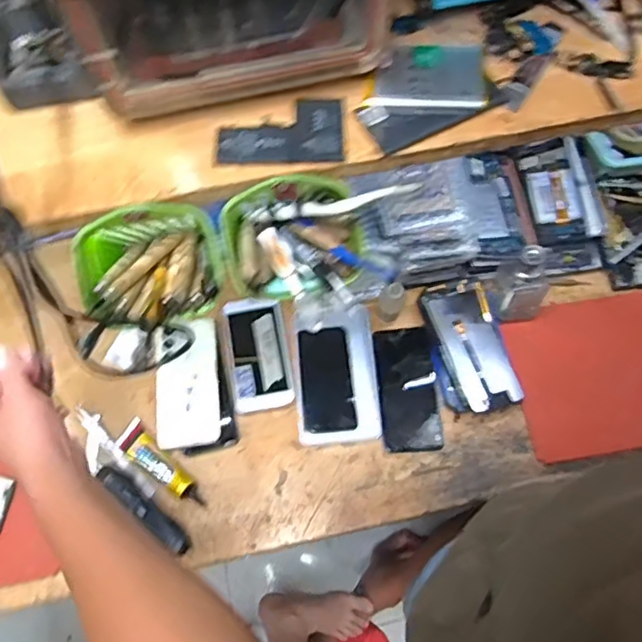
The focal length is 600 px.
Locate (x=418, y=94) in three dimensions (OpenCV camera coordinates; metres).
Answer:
(0.074, -0.171, 0.457)

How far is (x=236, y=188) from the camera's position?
17.73 inches

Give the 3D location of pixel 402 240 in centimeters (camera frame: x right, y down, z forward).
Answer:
(9.5, -9.4, 70.6)

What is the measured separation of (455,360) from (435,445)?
110 millimetres

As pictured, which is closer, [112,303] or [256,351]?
[112,303]

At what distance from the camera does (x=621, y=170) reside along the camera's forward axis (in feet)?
2.770

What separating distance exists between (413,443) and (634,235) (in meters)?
0.427

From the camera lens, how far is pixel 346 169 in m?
0.454

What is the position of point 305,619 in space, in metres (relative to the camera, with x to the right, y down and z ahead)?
(-0.027, 0.509, 1.031)

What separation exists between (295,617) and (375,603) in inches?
6.55

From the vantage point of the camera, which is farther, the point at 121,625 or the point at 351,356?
the point at 351,356

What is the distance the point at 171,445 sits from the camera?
749 millimetres

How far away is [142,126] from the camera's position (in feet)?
1.476

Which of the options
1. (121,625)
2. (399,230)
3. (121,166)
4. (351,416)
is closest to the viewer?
(121,625)

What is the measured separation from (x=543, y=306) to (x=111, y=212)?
583 mm

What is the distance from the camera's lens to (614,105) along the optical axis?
46.0 cm

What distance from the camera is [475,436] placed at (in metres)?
0.759

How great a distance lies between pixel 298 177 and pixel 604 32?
10.91 inches

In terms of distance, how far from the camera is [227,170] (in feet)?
1.471

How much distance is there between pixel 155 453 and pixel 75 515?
31.7 cm

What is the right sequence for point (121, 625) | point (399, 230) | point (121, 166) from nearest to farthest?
point (121, 625), point (121, 166), point (399, 230)

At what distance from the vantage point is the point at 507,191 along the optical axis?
2.652ft

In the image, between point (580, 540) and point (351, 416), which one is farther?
point (351, 416)
